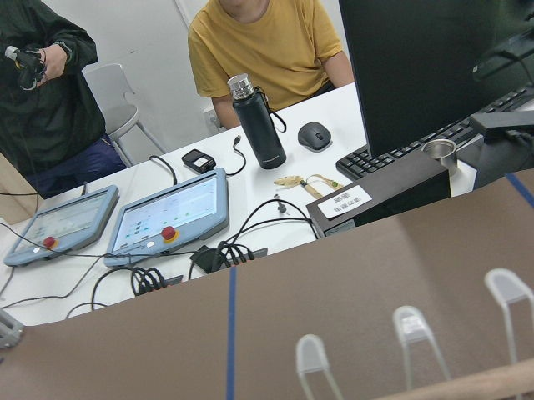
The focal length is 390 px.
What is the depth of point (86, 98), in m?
1.491
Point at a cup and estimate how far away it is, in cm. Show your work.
Location: (440, 149)
Endpoints: (431, 141), (457, 164)
Size in pixels = √((457 − 431)² + (164 − 141)²) = 35 px
Physical size ≈ 6.0 cm
Depth = focal length × physical size / size in pixels = 390 × 6.0 / 35 = 66.9 cm
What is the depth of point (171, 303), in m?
0.563
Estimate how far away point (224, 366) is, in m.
0.453
